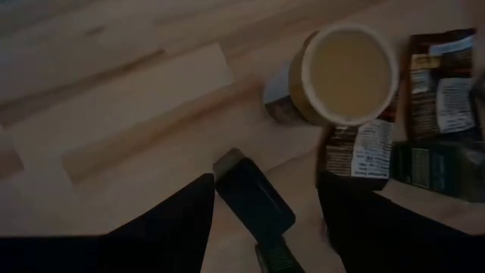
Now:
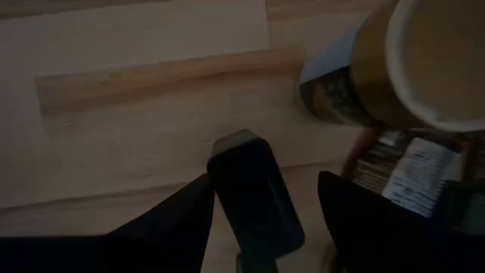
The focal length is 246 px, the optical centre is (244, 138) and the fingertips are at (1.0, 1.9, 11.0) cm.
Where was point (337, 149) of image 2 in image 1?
[307, 143]
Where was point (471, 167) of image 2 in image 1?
[411, 127]
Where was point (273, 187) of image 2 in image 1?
[262, 187]
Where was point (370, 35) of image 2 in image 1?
[294, 76]
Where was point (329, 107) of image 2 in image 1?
[288, 119]
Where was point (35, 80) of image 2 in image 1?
[61, 156]
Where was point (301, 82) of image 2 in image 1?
[265, 102]
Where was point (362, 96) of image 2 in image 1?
[303, 113]
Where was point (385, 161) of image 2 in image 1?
[346, 142]
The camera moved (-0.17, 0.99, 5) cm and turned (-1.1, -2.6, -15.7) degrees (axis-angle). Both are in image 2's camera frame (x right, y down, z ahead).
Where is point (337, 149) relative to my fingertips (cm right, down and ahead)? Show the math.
Same point in image 1: (307, 143)
Lens distortion: small
Without the rotation = (307, 143) rotated by (1.1, 2.6, 15.7) degrees = (316, 157)
Disparity in x = 316 - 337 = -21 px
Pixels from centre = 316 - 244 = 72 px
Depth = (focal length × move right - pixels from centre × move ahead) / disparity = (246 × (-0.17) - 72 × 5) / (-21) = (-41.82 - 360) / (-21) = -401.82 / (-21) = 19.1 cm
Right of the camera = (x - centre x) × depth / focal length = (337 - 244) × 19.1 / 246 = 7.2 cm
Down from the camera = (y - centre y) × depth / focal length = (149 - 138) × 19.1 / 246 = 0.9 cm
Offset = (right, down, depth) - fingertips = (7.2, 0.9, 19.1) - (1.0, 1.9, 11.0) = (6.2, -1.0, 8.1) cm
Would the fingertips close on that exact spot? no
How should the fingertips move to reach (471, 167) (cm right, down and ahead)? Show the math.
Same point in image 1: (411, 127)
Lens distortion: small
Without the rotation = (411, 127) rotated by (1.1, 2.6, 15.7) degrees = (425, 171)
Disparity in x = 425 - 471 = -46 px
Pixels from centre = 425 - 244 = 181 px
Depth = (focal length × move right - pixels from centre × move ahead) / disparity = (246 × (-0.17) - 181 × 5) / (-46) = (-41.82 - 905) / (-46) = -946.82 / (-46) = 20.6 cm
Right of the camera ≈ 19.3 cm
Down from the camera ≈ 2.5 cm
Offset = (right, down, depth) - fingertips = (19.3, 2.5, 20.6) - (1.0, 1.9, 11.0) = (18.3, 0.6, 9.6) cm
Would the fingertips close on that exact spot? no
